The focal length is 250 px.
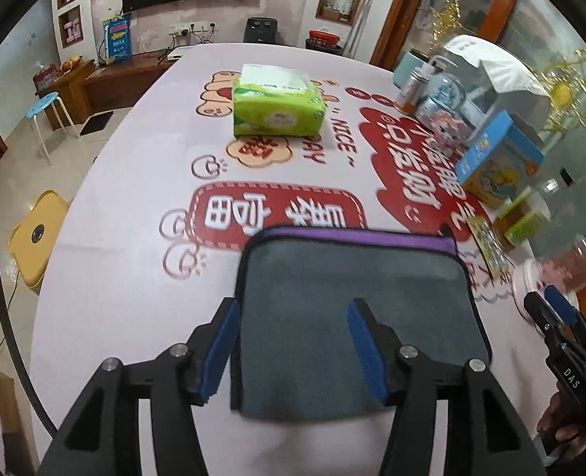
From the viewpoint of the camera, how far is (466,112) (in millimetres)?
425

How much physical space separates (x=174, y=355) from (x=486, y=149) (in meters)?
0.500

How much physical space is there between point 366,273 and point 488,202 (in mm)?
371

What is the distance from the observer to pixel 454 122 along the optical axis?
0.383 metres

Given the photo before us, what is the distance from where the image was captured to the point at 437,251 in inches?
11.17

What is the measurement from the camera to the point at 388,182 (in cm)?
34.7

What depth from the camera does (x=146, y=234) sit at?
0.782 ft

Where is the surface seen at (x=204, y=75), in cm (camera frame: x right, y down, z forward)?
(-19.9, -37.0, 44.0)

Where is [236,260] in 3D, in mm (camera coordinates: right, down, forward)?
(-58, 23, 244)

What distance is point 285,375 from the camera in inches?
6.93

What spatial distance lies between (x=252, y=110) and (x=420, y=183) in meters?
0.288

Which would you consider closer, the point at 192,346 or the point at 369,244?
the point at 192,346

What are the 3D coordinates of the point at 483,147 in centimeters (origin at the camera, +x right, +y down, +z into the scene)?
(34.8, -16.8, 32.3)

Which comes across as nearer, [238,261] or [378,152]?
[238,261]

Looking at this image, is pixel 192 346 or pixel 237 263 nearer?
pixel 192 346

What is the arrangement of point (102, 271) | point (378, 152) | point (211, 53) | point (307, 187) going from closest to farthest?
point (102, 271)
point (307, 187)
point (378, 152)
point (211, 53)

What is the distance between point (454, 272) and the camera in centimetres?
27.1

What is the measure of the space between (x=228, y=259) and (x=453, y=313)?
0.269m

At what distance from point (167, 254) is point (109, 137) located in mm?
1772

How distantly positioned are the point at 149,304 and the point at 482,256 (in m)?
0.467

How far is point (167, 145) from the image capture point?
0.311 m

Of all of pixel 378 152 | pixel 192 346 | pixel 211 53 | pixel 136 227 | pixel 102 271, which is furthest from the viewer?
pixel 211 53

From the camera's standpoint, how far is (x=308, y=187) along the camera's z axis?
31.0 cm
